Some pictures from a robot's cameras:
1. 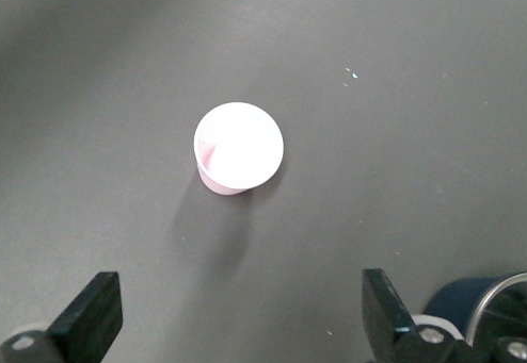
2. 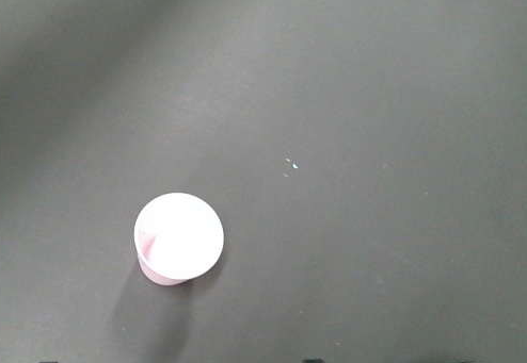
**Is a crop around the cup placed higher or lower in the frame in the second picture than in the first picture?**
lower

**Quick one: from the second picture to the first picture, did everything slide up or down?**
up

